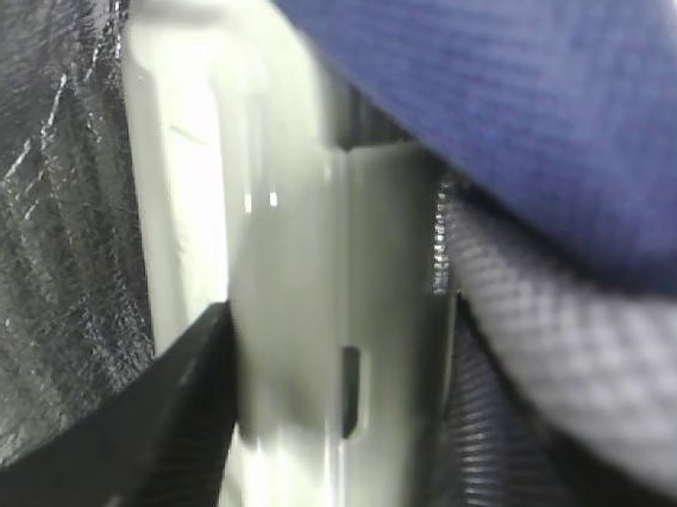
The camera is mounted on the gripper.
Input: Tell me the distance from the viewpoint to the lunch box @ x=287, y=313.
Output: Roughly 0.099 meters
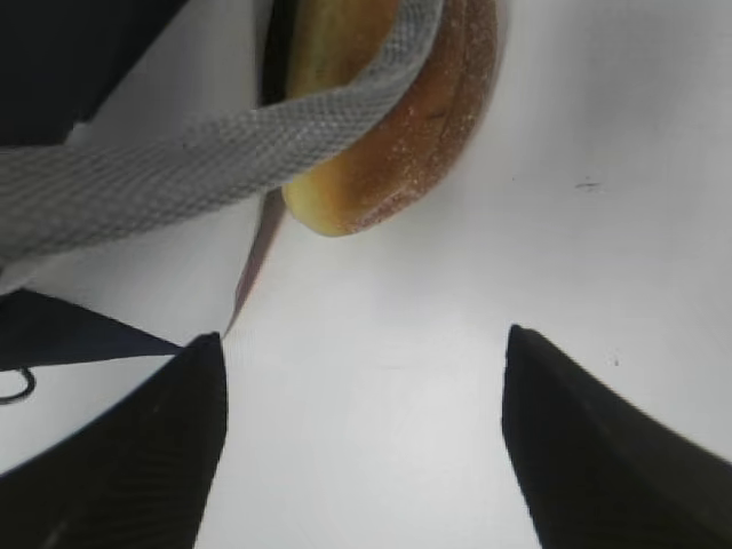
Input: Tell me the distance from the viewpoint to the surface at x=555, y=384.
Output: Roughly 0.094 meters
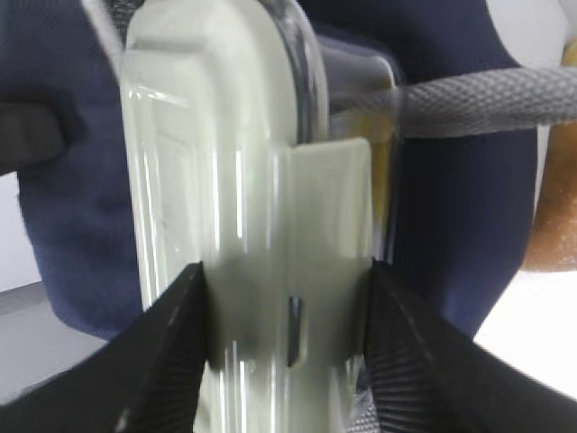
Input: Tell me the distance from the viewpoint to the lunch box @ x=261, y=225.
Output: Roughly 0.092 meters
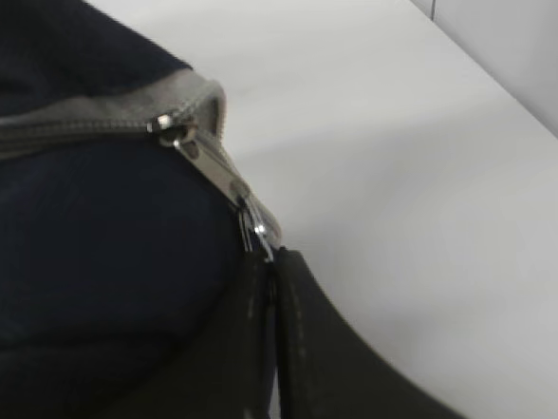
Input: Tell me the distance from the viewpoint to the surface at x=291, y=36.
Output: Roughly 0.450 meters
